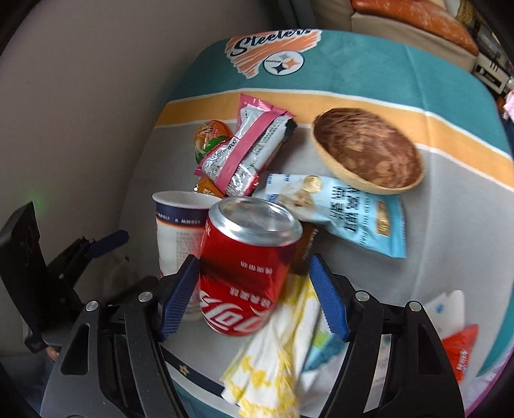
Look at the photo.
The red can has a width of 54 mm.
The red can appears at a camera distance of 102 mm.
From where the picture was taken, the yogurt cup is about 124 mm away.
